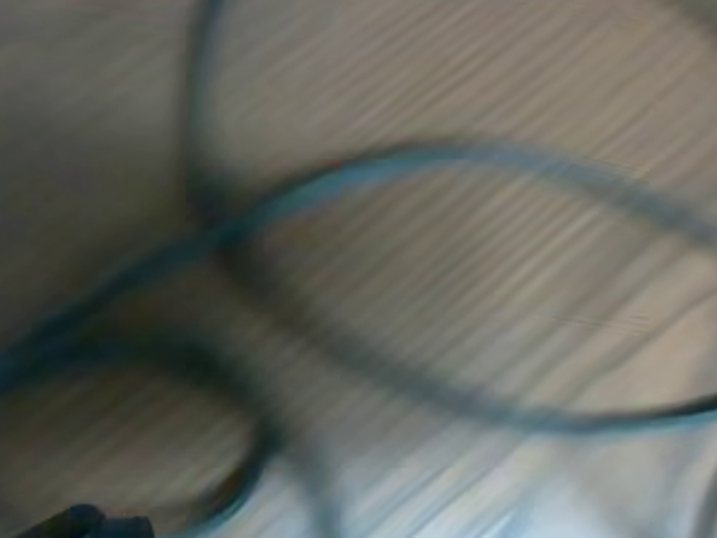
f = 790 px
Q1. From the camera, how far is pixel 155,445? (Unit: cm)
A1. It's 20.6cm away.

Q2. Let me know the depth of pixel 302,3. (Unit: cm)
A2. I'd estimate 23.9cm.

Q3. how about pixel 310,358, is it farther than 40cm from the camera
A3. Nope.

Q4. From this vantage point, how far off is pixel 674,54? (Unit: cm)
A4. About 25.2cm.

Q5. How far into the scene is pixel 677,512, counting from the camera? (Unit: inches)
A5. Roughly 8.5in from the viewpoint.

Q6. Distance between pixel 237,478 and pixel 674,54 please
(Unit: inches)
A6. ~7.5in

